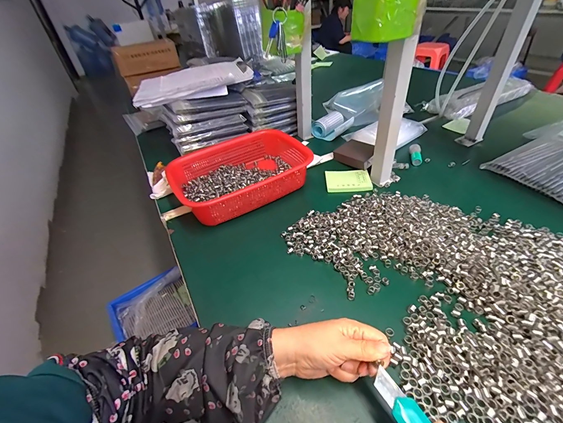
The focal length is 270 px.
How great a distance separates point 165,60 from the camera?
52.79 inches

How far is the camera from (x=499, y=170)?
1.976 feet

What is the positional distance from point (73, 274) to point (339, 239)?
1.957 m

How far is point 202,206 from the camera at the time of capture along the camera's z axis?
48.0 centimetres

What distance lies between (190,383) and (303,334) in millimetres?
128

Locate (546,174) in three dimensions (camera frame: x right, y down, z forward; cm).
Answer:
(54.2, -7.5, 55.7)

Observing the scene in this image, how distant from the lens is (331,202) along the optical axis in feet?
1.868

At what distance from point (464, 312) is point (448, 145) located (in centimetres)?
50.6

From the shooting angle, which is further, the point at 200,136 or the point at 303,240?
the point at 200,136

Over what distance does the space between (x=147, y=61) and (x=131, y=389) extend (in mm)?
1456

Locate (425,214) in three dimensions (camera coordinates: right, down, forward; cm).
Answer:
(26.1, 0.5, 49.4)

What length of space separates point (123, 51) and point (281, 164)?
44.17 inches

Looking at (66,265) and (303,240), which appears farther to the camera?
(66,265)

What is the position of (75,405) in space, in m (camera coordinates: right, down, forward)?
(-0.174, 0.163, 0.229)

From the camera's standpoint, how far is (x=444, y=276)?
0.406 m

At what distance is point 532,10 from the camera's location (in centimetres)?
54.0

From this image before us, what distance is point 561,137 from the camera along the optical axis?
64.6cm

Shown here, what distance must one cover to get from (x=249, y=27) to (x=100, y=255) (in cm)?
181.7

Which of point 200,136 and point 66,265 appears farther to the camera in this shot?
point 66,265

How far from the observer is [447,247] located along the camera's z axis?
16.55 inches

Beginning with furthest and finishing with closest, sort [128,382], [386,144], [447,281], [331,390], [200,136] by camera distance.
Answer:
[200,136] > [386,144] > [447,281] > [331,390] > [128,382]

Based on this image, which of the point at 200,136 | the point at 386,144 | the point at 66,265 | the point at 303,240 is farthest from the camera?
the point at 66,265

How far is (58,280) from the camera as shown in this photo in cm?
170.1
